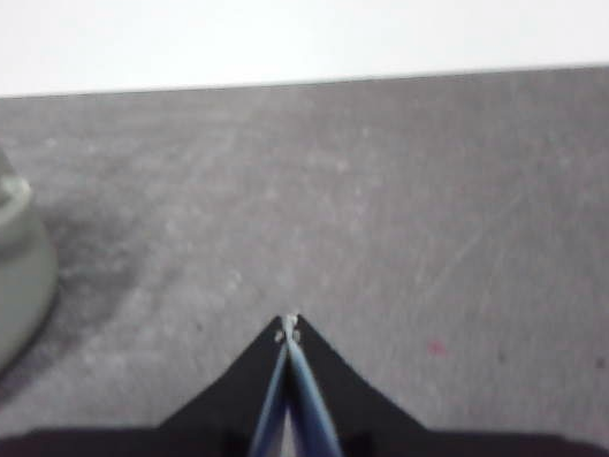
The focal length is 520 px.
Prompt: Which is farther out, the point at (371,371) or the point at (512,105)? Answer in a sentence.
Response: Of the pair the point at (371,371) and the point at (512,105), the one farther out is the point at (512,105).

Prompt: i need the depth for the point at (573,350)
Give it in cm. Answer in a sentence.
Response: By my estimate, the point at (573,350) is 30.9 cm from the camera.

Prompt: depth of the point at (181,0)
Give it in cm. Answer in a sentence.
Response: By my estimate, the point at (181,0) is 75.0 cm from the camera.

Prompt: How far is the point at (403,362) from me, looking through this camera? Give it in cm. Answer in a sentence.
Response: Along the camera's viewing axis, the point at (403,362) is 31.5 cm out.

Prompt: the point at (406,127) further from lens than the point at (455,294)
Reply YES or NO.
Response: YES

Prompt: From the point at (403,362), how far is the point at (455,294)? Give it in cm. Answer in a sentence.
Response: The real-world distance between the point at (403,362) and the point at (455,294) is approximately 7.1 cm.

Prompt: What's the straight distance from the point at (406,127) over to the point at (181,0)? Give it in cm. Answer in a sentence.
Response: The point at (181,0) lies at a distance from the point at (406,127) of about 39.7 cm.

